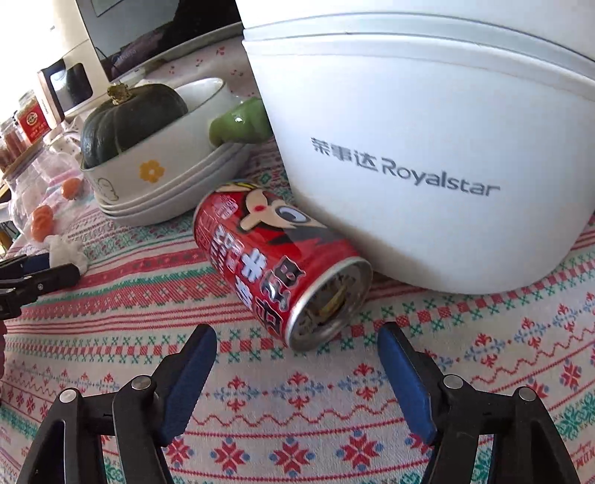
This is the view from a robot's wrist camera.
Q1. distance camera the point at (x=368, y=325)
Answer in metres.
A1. 0.128 metres.

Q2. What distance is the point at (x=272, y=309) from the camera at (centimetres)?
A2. 10.1 centimetres.

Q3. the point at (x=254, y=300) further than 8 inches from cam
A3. No.

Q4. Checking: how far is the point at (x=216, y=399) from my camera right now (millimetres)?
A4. 117 millimetres.

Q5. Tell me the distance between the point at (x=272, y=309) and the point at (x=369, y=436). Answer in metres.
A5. 0.068 metres.

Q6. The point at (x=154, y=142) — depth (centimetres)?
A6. 15.7 centimetres.

